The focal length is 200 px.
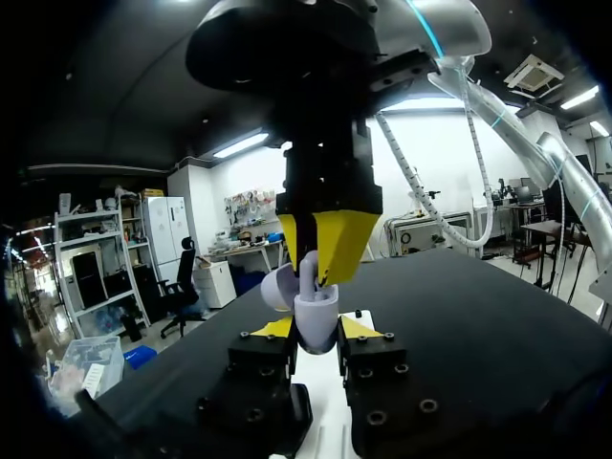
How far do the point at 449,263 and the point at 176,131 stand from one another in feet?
13.878

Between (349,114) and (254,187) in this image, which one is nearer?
(349,114)

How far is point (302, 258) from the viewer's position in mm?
110

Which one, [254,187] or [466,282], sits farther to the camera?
[254,187]

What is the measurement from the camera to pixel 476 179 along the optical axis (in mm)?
2412

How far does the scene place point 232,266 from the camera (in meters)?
3.148

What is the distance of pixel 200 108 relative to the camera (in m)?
2.360

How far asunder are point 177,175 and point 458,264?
436.5 cm

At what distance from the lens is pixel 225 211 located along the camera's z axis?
358.4 centimetres

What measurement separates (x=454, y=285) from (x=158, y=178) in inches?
186.33

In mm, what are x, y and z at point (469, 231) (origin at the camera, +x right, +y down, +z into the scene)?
(1805, -106, 1964)

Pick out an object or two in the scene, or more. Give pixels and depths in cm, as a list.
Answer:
- white earbud (308, 273): 9.9 cm
- pale lavender earbud case (316, 320): 9.2 cm

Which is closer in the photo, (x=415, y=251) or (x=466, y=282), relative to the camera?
(x=466, y=282)

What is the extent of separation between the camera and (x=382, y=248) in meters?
2.919

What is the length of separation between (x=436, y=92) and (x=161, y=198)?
15.436 ft

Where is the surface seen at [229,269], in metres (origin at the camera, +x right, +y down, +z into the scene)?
(-1.471, 0.466, 3.049)

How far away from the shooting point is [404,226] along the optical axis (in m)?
2.134

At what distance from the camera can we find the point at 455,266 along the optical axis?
434 millimetres
